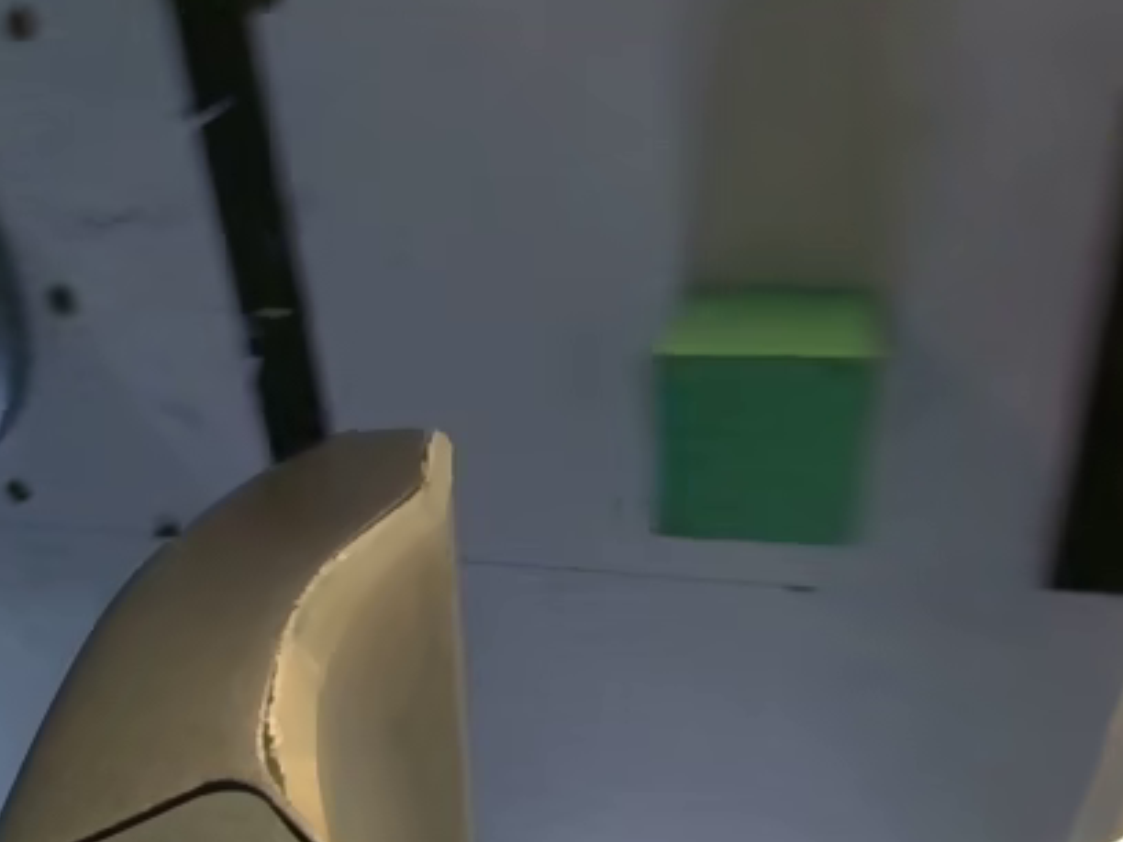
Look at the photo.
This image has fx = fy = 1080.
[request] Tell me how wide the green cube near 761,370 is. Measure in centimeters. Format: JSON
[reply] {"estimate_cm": 3.7}
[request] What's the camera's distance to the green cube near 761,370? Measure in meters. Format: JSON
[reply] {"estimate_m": 0.195}
